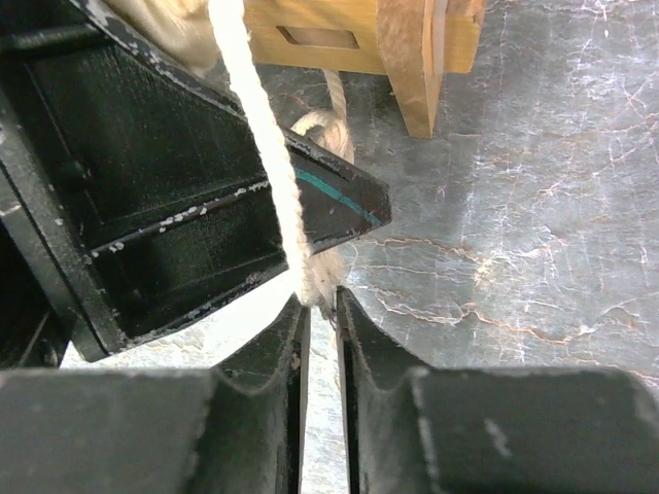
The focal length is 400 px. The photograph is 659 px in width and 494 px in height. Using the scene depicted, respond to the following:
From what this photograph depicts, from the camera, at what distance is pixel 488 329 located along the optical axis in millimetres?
175

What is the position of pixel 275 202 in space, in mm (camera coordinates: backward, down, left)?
(-98, -11, 13)

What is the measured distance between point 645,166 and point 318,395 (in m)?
0.171

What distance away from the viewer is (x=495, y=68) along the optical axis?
166 millimetres

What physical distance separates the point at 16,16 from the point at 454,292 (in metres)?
0.165

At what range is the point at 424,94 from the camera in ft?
0.363

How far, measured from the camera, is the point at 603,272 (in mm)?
161

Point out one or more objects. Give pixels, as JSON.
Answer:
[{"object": "cord", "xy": [264, 154]}]

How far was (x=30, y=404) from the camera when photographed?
0.107 feet

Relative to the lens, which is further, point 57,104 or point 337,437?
point 337,437

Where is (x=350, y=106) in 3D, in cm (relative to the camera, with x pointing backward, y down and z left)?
(-18.3, -6.4, -1.0)

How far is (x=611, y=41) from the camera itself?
154mm

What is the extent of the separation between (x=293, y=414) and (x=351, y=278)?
10.8 centimetres

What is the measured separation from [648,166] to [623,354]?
0.247 ft

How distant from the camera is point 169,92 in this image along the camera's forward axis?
8.0 centimetres

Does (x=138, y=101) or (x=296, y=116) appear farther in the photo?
(x=296, y=116)

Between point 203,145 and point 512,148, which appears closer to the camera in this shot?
point 203,145

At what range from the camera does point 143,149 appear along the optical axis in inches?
3.26
